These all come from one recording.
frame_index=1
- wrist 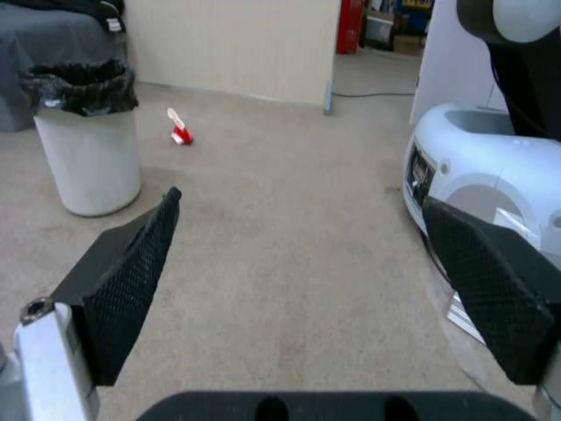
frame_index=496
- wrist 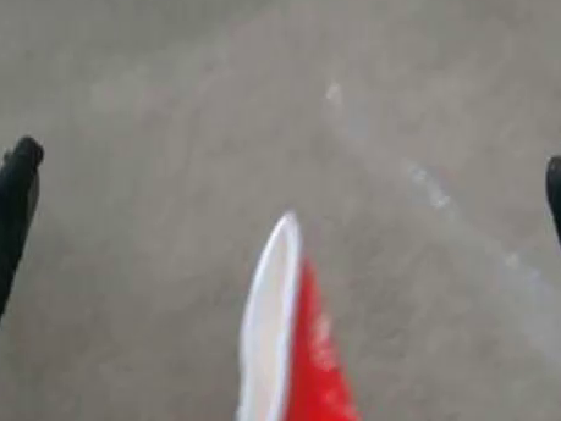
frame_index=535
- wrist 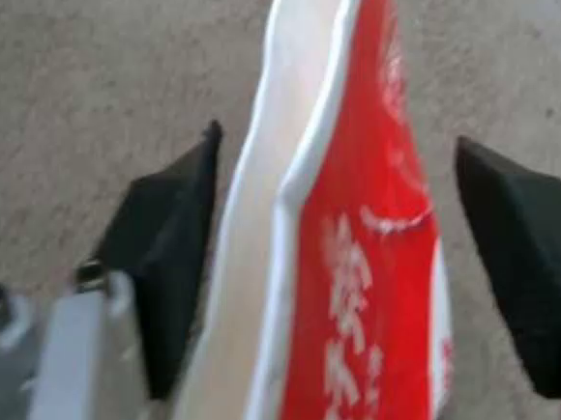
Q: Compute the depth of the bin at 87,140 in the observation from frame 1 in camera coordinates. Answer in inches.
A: 25.7
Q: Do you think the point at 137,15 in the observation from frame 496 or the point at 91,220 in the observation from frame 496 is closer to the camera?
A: point at 91,220 in the observation from frame 496
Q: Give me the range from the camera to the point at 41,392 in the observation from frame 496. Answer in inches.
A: 12.0
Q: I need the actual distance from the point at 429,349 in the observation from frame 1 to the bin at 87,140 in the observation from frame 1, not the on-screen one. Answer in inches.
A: 31.1
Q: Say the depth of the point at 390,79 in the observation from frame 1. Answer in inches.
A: 97.3
